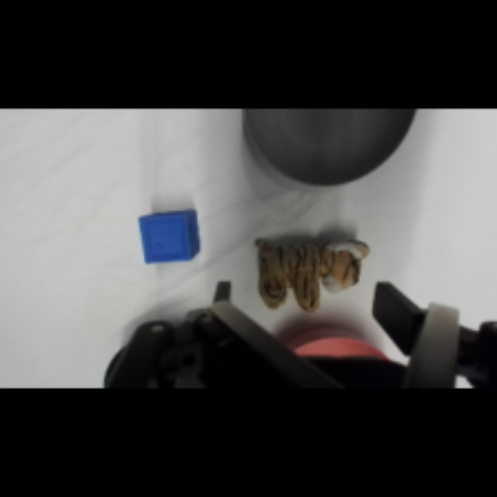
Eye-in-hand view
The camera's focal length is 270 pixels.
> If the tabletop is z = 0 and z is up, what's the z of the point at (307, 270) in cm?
6.1 centimetres
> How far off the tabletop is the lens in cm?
35.4 centimetres
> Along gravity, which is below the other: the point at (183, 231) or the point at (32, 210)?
the point at (32, 210)
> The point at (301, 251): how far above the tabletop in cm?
4.4 centimetres
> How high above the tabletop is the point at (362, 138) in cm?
1.5 centimetres
